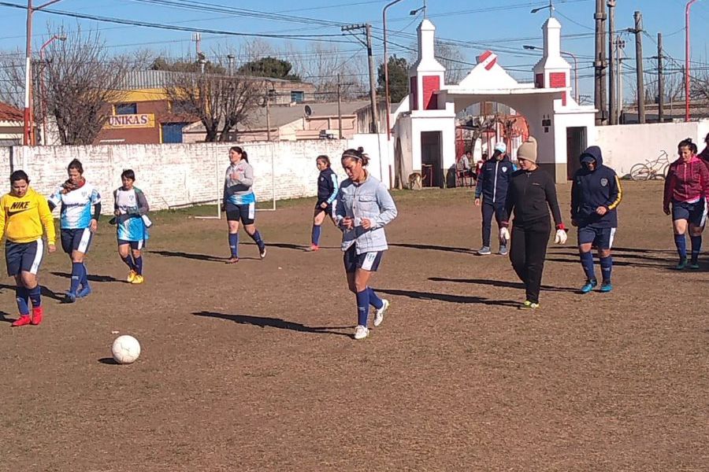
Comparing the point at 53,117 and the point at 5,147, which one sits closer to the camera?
the point at 5,147

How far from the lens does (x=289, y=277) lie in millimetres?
14023

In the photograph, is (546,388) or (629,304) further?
(629,304)

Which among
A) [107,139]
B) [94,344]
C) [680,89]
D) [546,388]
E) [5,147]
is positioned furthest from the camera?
[680,89]

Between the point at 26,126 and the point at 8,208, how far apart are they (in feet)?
68.3

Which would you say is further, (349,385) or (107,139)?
(107,139)

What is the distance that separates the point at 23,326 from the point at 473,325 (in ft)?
17.1

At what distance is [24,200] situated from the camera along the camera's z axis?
1041 centimetres

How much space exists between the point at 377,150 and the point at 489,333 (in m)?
27.5

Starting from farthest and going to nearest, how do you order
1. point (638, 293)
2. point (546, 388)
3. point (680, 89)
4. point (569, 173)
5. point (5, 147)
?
1. point (680, 89)
2. point (569, 173)
3. point (5, 147)
4. point (638, 293)
5. point (546, 388)

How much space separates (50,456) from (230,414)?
1.36m

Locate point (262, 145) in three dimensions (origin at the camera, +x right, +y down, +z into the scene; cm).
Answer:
(-315, -310, 3108)

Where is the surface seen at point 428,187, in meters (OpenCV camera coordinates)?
(3.10, -2.04, 38.03)

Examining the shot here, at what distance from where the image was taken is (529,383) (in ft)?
24.1

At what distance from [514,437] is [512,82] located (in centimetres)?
3421

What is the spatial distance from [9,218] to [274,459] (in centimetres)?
592

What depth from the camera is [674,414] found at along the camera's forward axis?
6.40 m

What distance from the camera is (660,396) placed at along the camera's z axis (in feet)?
22.5

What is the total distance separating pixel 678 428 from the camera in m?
6.11

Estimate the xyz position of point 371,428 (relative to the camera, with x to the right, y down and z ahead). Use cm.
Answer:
(12, 135, 634)

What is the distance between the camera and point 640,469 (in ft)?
17.7

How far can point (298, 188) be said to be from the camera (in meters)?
32.7

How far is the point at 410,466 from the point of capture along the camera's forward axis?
5.55m
